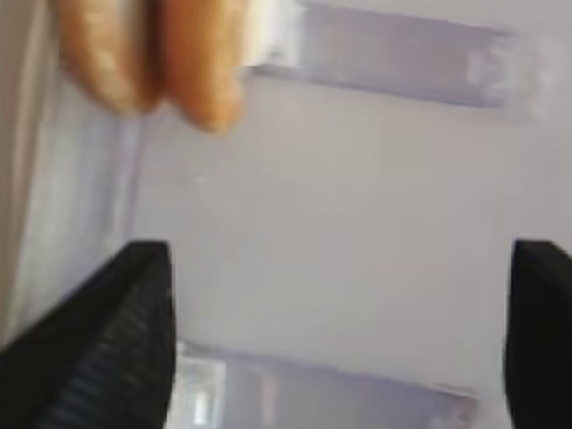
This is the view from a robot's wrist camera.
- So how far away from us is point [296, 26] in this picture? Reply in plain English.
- It's roughly 0.345 m from the lens.
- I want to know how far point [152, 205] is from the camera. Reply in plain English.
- Estimated at 0.355 m.
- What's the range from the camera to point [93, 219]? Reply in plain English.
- 0.362 m or so.
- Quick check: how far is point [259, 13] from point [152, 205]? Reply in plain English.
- Roughly 0.098 m.
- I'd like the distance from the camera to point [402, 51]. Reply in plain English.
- Approximately 0.343 m.
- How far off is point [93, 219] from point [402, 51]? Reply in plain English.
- That's roughly 0.146 m.
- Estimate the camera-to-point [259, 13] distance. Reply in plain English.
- Roughly 0.303 m.
